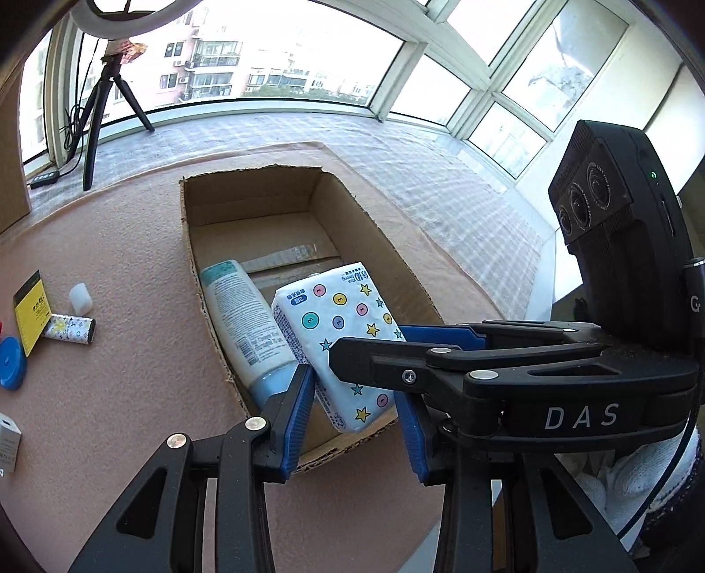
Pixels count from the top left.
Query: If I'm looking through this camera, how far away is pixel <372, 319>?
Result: 13.5 cm
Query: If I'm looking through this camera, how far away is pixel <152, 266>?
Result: 20.8 cm
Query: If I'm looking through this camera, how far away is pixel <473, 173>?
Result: 85.4 cm
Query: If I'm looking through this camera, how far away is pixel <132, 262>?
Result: 19.9 cm
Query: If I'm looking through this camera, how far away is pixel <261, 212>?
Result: 28.7 cm
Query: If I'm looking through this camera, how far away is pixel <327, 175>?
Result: 29.0 cm
